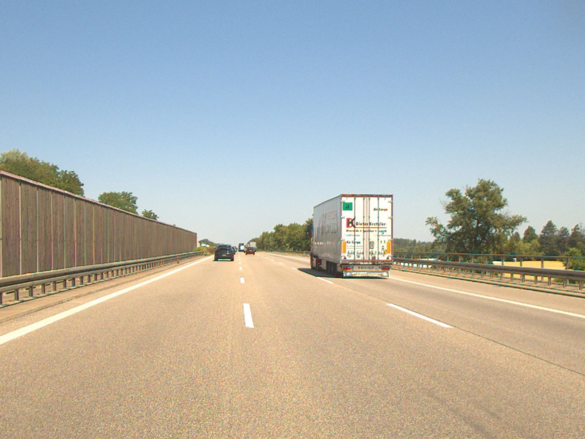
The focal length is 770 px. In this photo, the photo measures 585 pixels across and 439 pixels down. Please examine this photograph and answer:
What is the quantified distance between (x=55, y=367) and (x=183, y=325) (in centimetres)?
513

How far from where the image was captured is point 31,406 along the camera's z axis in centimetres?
727

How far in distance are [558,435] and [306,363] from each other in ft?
13.7

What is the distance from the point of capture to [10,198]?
73.1 ft

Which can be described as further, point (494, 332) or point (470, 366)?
point (494, 332)

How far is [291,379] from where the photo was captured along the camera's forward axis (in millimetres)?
8718

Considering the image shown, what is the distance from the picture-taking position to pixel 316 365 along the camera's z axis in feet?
32.4

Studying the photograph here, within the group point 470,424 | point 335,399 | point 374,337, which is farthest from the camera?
point 374,337

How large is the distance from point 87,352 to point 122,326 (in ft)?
12.1

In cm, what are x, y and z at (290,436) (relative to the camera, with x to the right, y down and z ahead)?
(-2, 167, 618)

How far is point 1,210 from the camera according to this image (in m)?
21.3

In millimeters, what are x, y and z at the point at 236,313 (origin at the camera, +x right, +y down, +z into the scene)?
(-1246, 1992, 17159)

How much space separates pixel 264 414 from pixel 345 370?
8.69ft

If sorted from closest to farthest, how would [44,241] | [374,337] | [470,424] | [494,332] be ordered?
[470,424] → [374,337] → [494,332] → [44,241]

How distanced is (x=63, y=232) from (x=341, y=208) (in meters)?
14.2

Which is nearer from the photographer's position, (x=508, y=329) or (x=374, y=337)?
(x=374, y=337)

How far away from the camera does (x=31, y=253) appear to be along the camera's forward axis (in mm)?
24334

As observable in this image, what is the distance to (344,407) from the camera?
729 cm

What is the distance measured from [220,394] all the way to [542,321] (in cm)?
996

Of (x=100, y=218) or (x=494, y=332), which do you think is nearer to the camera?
(x=494, y=332)

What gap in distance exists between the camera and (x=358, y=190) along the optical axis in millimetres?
36875

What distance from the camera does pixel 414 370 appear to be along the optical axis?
9356 millimetres

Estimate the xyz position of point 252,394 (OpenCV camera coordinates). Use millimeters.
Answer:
(-411, 1712, 7858)
